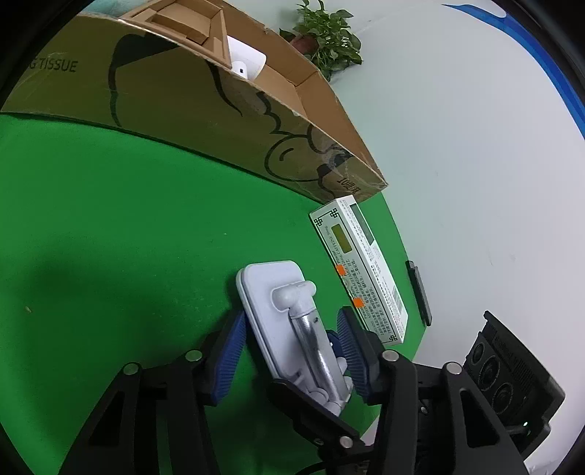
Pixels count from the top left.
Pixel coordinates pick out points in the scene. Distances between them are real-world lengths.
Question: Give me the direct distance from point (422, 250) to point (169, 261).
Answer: around 28.4 inches

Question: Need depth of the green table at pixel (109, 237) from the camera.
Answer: around 3.3 inches

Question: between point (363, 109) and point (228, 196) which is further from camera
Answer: point (363, 109)

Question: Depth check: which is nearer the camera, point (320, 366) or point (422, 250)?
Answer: point (320, 366)

